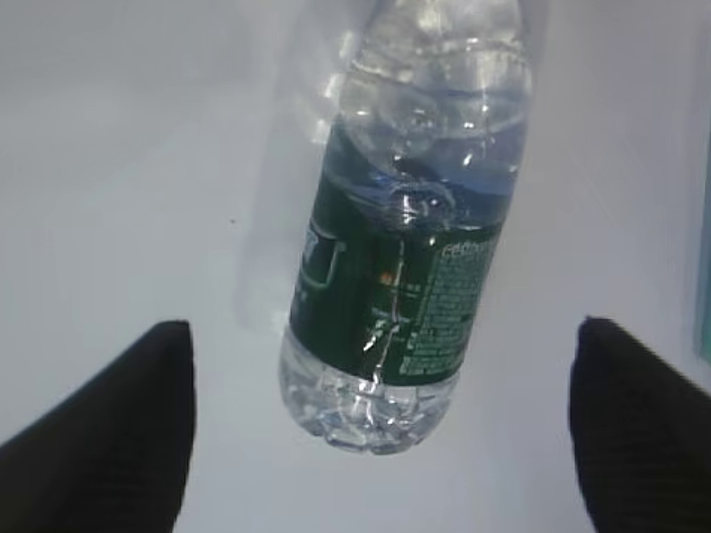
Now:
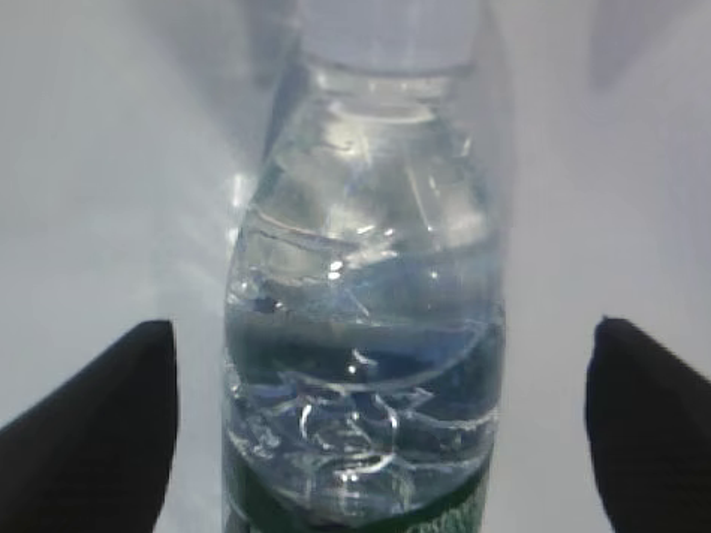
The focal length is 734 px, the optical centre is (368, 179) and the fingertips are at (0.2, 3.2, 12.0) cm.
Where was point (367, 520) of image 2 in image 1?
[419, 232]
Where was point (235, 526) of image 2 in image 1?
[319, 251]
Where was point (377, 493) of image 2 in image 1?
[430, 213]
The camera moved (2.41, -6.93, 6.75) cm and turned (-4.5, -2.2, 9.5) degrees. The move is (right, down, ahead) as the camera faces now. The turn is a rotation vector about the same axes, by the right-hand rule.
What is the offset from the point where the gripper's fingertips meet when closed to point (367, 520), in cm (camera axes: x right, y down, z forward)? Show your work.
Match in image 1: (419, 232)
Lens distortion: small
With the camera's turn undone = (419, 232) rotated by (4.5, 2.2, -9.5) degrees = (450, 163)
Parallax in y = 163 - 520 = -357 px
Pixels from centre = 163 - 179 = -16 px
Depth = (focal length * move down - pixels from centre * move ahead) / parallax = (734 * (-6.93) - (-16) * 6.75) / (-357) = (-5086.62 - (-108)) / (-357) = -4978.62 / (-357) = 13.9 cm
Right of the camera = (x - centre x) * depth / focal length = (367 - 368) * 13.9 / 734 = 0.0 cm
Down from the camera = (y - centre y) * depth / focal length = (520 - 179) * 13.9 / 734 = 6.5 cm
Offset = (right, down, depth) - fingertips = (0.0, 6.5, 13.9) - (0.2, 3.2, 12.0) = (-0.2, 3.3, 1.9) cm
Between the fingers? no
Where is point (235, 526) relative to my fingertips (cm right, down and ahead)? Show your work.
Match in image 1: (319, 251)
Lens distortion: small
With the camera's turn undone = (319, 251) rotated by (4.5, 2.2, -9.5) degrees = (355, 198)
Parallax in y = 198 - 526 = -328 px
Pixels from centre = 198 - 179 = 19 px
Depth = (focal length * move down - pixels from centre * move ahead) / parallax = (734 * (-6.93) - 19 * 6.75) / (-328) = (-5086.62 - 128.25) / (-328) = -5214.87 / (-328) = 15.9 cm
Right of the camera = (x - centre x) * depth / focal length = (235 - 368) * 15.9 / 734 = -2.9 cm
Down from the camera = (y - centre y) * depth / focal length = (526 - 179) * 15.9 / 734 = 7.5 cm
Offset = (right, down, depth) - fingertips = (-2.9, 7.5, 15.9) - (0.2, 3.2, 12.0) = (-3.1, 4.3, 3.9) cm
Between the fingers? no
